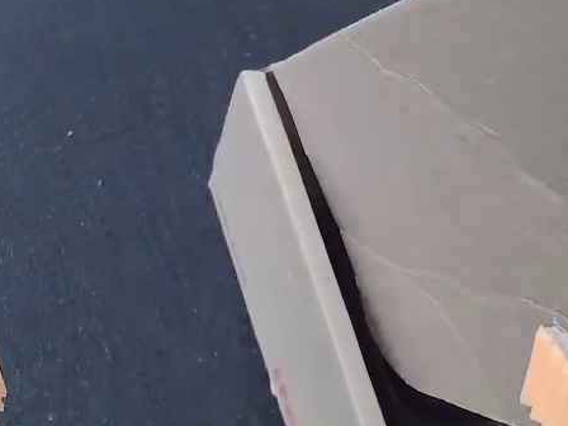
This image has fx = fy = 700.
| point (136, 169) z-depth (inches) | 10 |
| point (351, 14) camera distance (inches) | 11 |
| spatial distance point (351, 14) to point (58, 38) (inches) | 5 |
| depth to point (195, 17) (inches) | 11 |
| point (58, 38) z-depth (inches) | 10 |
